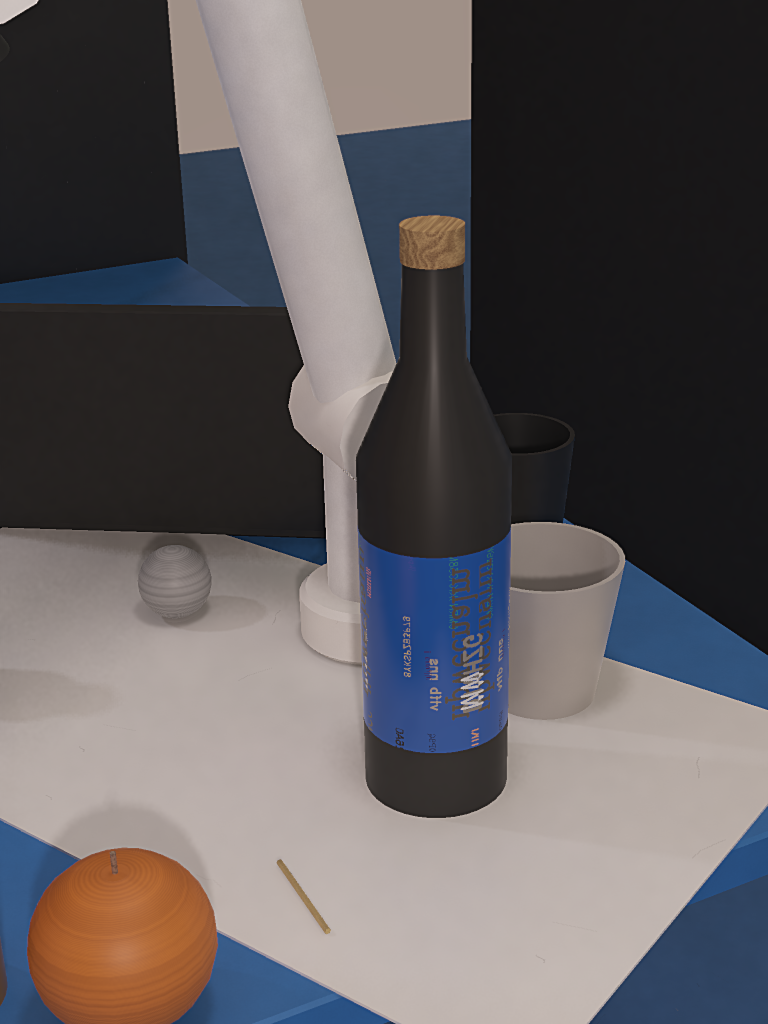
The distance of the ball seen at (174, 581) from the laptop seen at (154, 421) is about 4.8 inches.
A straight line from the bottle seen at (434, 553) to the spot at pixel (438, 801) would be 5.6 inches long.
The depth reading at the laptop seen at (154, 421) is 39.9 inches.
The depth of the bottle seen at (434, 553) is 28.2 inches.
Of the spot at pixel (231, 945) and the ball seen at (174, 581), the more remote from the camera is the ball seen at (174, 581).
